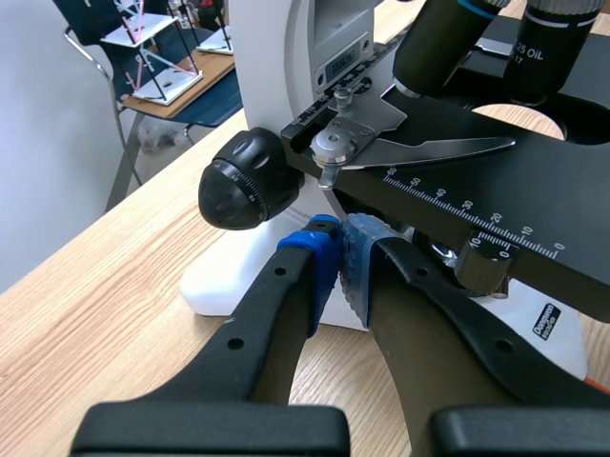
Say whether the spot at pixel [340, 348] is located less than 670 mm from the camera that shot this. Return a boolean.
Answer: True
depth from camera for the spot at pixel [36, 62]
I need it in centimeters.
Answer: 109.4 cm.
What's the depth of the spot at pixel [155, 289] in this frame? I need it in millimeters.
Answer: 343 mm.
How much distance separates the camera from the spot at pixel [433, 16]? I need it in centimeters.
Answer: 11.7 cm.
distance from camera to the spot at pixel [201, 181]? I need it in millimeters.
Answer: 217 mm.
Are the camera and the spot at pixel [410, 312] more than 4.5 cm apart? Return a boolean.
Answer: True
